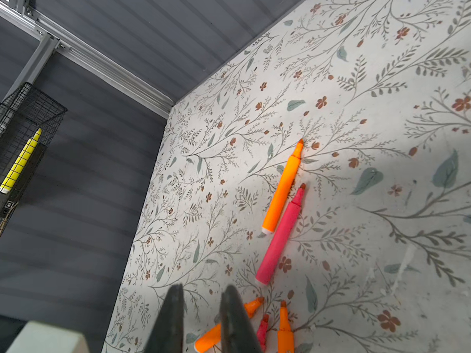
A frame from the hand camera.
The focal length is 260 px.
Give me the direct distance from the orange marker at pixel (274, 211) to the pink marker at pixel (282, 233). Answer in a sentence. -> distance from the orange marker at pixel (274, 211) to the pink marker at pixel (282, 233) is roughly 3 cm
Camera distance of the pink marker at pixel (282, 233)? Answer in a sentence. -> The distance between the lens and the pink marker at pixel (282, 233) is 30 cm.
